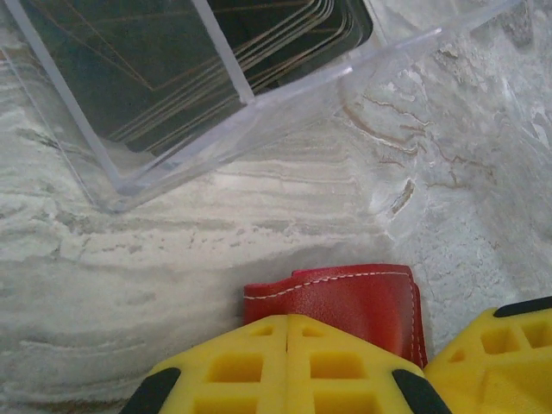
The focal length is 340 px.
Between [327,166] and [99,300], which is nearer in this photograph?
[99,300]

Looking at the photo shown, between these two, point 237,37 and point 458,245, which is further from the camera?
point 458,245

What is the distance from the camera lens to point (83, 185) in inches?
3.11

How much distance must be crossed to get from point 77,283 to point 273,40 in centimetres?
6.6

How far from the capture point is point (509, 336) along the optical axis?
0.114m

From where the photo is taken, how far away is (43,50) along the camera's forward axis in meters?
0.072

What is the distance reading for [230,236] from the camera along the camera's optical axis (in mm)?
99

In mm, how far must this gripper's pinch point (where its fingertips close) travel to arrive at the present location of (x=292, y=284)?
14

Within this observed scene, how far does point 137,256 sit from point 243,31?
0.187 feet

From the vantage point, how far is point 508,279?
20.3 cm

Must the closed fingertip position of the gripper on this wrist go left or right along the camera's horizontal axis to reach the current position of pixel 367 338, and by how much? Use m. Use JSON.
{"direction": "right", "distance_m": 0.027}

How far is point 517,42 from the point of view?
0.311 m

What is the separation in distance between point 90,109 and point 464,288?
0.584 ft

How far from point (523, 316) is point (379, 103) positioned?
0.340 feet

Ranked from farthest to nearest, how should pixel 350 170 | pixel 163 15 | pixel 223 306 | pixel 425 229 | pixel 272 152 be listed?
pixel 425 229
pixel 350 170
pixel 272 152
pixel 223 306
pixel 163 15

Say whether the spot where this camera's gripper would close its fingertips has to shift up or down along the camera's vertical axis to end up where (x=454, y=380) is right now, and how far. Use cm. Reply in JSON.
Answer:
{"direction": "down", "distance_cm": 2.2}

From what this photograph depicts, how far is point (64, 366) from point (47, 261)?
22 millimetres

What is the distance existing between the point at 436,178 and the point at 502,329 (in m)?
0.083

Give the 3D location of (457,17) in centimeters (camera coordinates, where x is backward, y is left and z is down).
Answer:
(-23.7, -12.6, -13.4)

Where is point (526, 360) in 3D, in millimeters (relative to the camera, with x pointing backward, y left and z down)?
(-101, -74, 46)

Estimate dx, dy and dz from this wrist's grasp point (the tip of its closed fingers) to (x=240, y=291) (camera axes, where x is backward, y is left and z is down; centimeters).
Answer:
(-0.5, 1.3, -1.1)

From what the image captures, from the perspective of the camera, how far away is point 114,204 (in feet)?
0.270

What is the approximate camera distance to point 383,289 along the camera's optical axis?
115mm

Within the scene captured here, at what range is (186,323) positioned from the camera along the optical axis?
87mm

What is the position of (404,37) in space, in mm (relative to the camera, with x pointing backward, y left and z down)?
(-185, -68, -94)

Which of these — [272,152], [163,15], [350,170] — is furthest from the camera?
[350,170]

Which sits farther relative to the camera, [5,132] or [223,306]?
[223,306]
